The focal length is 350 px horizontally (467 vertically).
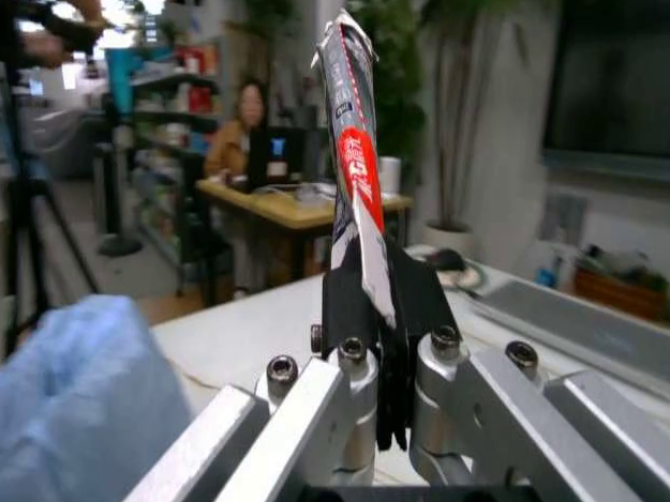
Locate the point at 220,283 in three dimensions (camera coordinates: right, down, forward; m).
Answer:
(-0.780, 0.163, 2.358)

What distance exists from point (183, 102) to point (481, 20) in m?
2.276

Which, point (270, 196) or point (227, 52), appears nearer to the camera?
point (270, 196)

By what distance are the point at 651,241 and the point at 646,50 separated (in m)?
0.733

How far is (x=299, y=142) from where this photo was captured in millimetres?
1863

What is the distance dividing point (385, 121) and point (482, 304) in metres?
2.063

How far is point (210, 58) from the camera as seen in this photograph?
2709 mm

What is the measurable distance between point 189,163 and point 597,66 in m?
2.417

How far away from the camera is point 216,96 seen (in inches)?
108.83

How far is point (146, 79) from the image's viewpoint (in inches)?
135.81

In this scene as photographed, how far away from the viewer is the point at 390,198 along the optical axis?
5.942 feet

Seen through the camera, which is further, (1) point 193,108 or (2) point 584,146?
(1) point 193,108

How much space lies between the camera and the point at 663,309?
1639 mm

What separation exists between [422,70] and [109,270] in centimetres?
284.6

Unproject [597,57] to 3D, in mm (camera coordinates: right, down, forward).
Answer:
(1408, -780, 1854)

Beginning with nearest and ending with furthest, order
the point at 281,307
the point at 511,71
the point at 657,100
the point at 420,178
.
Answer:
the point at 281,307 < the point at 657,100 < the point at 511,71 < the point at 420,178

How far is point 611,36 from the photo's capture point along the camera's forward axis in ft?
5.910

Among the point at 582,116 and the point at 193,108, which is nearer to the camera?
the point at 582,116

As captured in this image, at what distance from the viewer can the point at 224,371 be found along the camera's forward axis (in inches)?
20.10

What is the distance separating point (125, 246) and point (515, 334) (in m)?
3.587

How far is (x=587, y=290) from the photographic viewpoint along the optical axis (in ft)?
5.973

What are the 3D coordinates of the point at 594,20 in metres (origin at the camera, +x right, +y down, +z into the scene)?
(1.384, -0.922, 1.846)

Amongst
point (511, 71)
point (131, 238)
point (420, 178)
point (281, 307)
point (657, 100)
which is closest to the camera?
point (281, 307)
